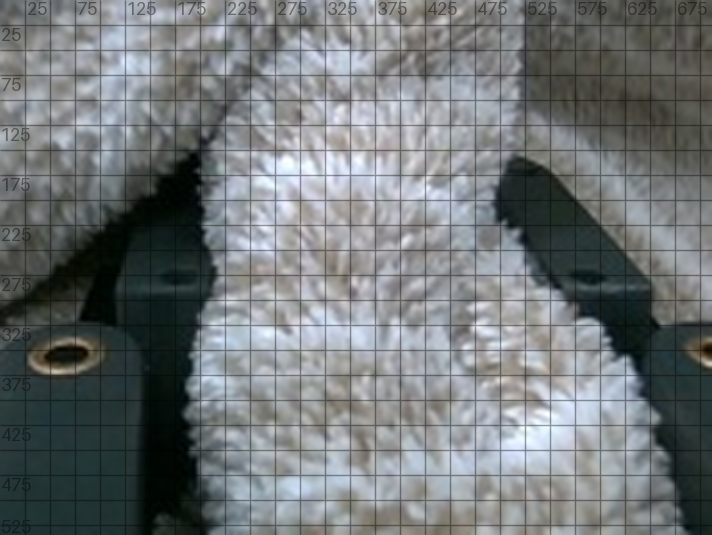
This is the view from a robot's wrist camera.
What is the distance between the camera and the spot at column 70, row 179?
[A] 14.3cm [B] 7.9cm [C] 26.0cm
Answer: B
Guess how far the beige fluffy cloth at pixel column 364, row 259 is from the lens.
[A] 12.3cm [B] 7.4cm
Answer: B
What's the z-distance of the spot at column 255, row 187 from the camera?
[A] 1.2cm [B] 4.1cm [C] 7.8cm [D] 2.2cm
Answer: C
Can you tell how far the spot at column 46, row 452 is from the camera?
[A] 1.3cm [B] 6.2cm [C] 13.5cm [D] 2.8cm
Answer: B
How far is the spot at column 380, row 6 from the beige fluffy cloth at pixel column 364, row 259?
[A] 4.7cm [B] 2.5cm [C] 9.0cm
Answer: B
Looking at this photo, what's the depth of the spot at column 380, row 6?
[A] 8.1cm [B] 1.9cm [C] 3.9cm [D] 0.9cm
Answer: A
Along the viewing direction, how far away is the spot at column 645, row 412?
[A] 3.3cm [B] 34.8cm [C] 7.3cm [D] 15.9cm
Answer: C
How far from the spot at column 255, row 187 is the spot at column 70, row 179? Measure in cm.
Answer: 1.7cm.
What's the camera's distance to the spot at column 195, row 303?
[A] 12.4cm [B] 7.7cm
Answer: B
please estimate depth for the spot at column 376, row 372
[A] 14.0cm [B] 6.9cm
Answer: B
